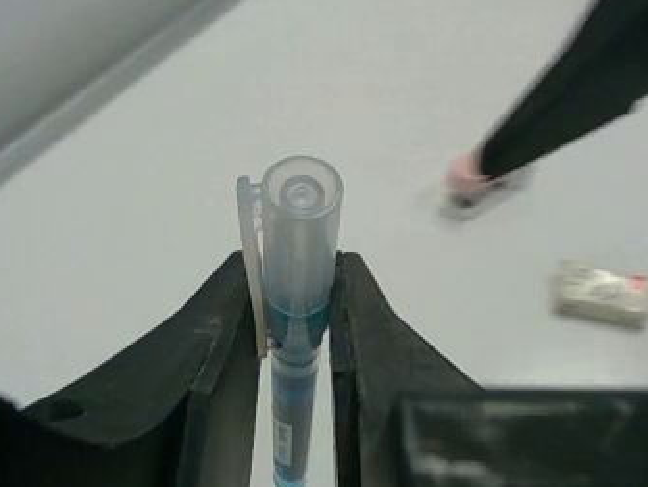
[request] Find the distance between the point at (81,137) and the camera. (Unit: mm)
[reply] 600
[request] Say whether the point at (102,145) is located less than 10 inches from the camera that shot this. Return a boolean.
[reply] false
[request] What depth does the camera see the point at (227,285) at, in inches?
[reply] 4.8
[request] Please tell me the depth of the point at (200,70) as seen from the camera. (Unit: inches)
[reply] 25.2
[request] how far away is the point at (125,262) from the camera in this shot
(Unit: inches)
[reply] 20.6
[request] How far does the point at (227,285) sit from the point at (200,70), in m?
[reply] 0.549
